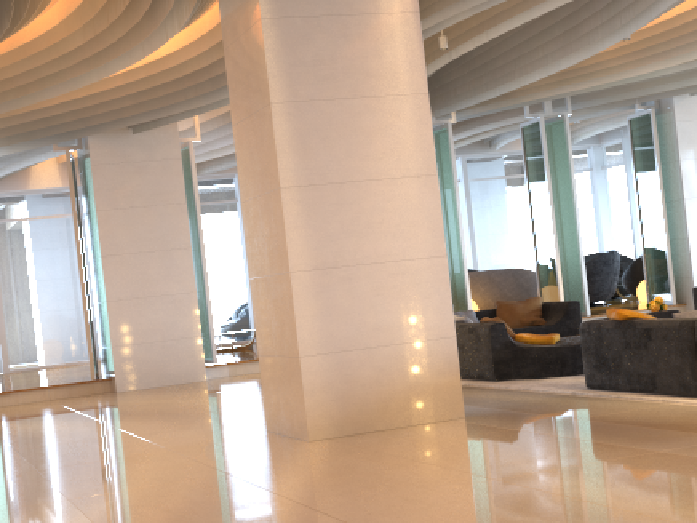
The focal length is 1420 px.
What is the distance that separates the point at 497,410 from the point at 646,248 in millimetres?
12926

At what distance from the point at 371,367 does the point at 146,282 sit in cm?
963

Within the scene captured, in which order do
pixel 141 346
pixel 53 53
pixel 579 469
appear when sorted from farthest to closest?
pixel 141 346, pixel 53 53, pixel 579 469

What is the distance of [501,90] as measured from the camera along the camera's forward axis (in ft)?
64.4

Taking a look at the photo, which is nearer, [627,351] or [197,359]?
[627,351]

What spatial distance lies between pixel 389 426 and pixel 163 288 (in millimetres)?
9684

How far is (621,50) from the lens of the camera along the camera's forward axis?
18.8m

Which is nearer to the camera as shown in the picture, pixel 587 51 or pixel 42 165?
pixel 587 51

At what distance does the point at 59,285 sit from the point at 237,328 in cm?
348

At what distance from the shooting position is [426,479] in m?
7.80

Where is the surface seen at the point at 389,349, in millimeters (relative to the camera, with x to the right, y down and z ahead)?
(309, 662, 10647)

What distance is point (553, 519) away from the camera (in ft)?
20.1

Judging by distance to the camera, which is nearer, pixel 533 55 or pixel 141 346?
pixel 533 55

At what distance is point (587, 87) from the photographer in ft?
65.2

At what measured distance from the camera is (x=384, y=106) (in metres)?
10.7

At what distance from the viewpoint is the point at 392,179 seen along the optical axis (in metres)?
10.7

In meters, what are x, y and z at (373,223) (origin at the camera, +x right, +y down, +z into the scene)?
(0.19, -0.29, 10.66)

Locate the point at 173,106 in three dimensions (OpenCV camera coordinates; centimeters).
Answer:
(-220, -196, 1812)

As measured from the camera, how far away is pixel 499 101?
21.1 meters

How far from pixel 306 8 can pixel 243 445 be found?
130 inches

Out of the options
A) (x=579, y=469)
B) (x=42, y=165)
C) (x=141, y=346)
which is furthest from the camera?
(x=42, y=165)

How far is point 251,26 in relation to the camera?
10754 mm

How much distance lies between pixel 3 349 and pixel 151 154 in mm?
8075
